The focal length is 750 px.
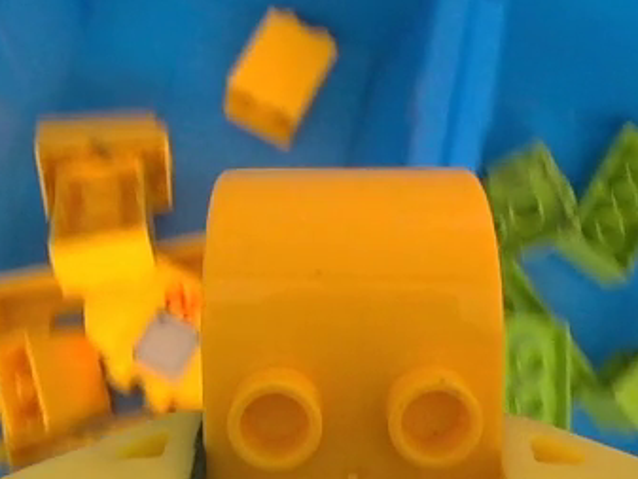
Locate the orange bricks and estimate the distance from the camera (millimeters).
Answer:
(101, 188), 276 millimeters

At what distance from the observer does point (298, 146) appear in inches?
12.65

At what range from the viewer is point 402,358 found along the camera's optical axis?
74 millimetres

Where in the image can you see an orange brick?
[351,292]

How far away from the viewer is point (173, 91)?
0.319m

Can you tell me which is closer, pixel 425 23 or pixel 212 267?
pixel 212 267

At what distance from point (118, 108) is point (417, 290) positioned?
26.5 cm

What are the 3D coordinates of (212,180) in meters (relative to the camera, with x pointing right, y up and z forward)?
(-0.044, 0.025, 0.313)

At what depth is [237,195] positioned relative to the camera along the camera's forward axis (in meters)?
0.079

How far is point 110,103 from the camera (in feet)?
1.028

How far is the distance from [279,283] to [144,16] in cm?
28.0

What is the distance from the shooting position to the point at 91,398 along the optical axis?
26.3 cm

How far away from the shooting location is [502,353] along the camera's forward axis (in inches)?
2.94

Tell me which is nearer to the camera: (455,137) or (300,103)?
(455,137)

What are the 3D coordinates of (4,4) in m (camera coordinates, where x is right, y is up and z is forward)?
(-0.100, 0.074, 0.231)

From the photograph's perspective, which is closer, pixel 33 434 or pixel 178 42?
pixel 33 434

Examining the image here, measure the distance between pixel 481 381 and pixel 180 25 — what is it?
0.285 meters

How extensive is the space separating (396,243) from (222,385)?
0.073ft

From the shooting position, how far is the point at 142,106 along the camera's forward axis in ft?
1.035
